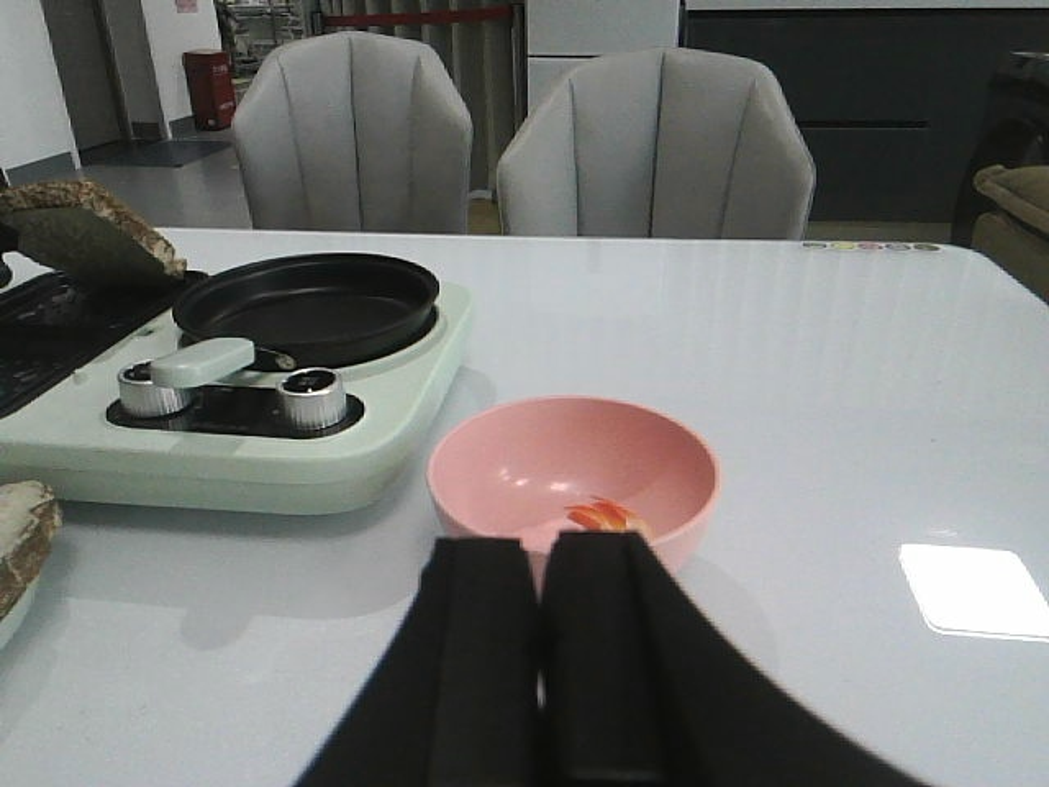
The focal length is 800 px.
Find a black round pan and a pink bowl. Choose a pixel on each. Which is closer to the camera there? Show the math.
Black round pan: at (325, 310), depth ≈ 55.5 cm
Pink bowl: at (533, 468), depth ≈ 42.2 cm
Comparison: 42.2 < 55.5
Answer: pink bowl
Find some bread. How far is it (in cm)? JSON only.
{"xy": [30, 517], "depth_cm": 35.5}
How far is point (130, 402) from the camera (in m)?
0.41
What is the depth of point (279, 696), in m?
0.32
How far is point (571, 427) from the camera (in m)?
0.42
